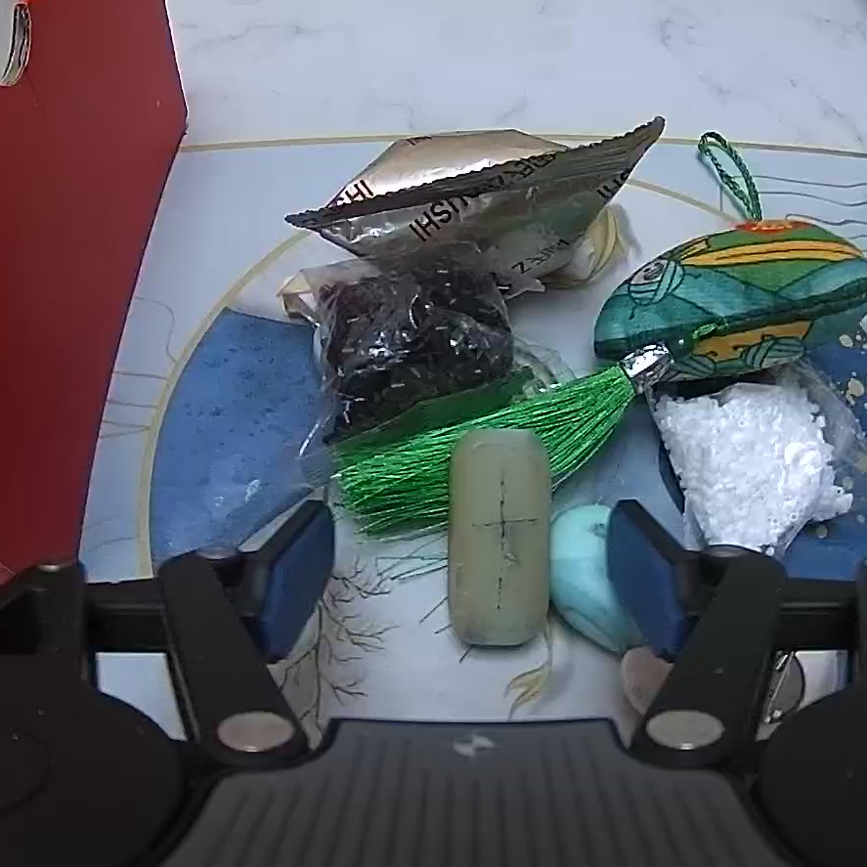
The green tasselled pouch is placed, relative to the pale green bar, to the right in this shot.
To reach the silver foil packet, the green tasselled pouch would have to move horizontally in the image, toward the left.
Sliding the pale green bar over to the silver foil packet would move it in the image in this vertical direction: up.
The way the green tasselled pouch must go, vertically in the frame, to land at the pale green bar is down.
